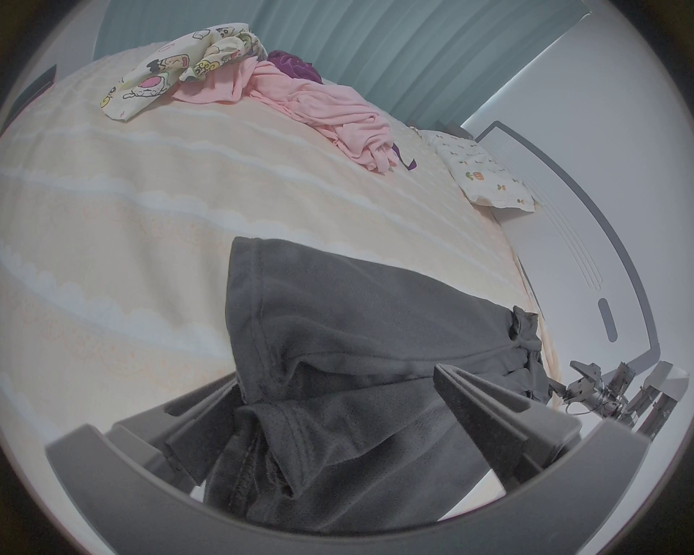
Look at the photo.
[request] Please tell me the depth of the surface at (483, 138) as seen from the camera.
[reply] 34.5 inches
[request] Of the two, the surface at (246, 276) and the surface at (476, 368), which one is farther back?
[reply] the surface at (476, 368)
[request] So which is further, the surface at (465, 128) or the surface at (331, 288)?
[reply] the surface at (465, 128)
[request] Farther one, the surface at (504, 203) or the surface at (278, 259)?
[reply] the surface at (504, 203)
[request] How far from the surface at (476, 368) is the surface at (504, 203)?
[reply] 30.2 inches
